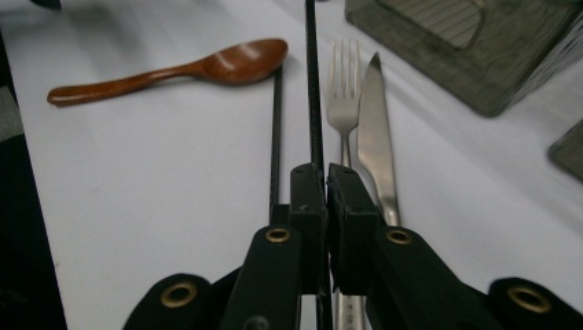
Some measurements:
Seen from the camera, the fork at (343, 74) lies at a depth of 22.1 cm.
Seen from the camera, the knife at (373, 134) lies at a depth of 18.8 cm.
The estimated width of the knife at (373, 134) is 1.9 cm.
